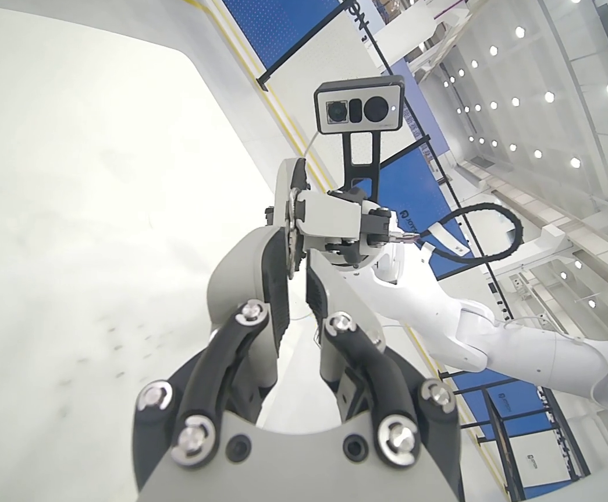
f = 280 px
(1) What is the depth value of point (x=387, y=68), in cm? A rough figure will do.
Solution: ~248 centimeters
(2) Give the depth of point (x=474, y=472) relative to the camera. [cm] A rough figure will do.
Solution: ~273 centimeters
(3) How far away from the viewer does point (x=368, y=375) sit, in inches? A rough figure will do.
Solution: ~3 inches
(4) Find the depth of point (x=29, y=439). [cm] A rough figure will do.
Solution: ~18 centimeters
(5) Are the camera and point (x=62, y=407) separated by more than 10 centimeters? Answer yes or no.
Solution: yes
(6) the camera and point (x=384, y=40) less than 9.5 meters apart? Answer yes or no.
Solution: yes
